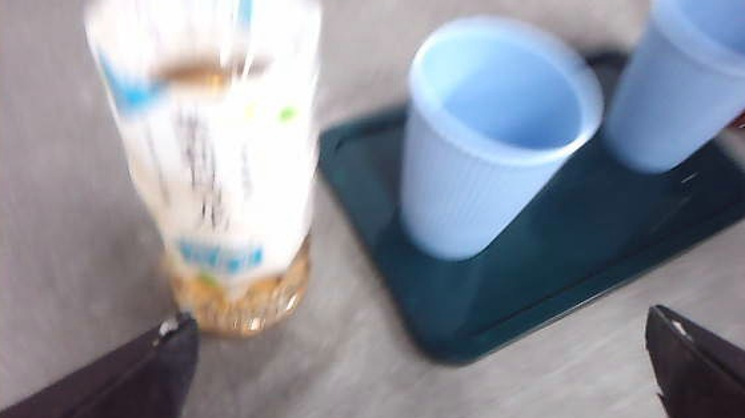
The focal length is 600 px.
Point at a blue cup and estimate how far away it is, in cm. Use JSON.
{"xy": [504, 107], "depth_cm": 32.6}
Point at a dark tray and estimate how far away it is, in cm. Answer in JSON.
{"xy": [603, 224], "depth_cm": 38.2}
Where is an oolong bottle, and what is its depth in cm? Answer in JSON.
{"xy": [203, 31], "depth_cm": 16.4}
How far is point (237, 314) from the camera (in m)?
0.279
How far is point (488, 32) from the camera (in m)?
0.301
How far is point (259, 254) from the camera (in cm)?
23.7
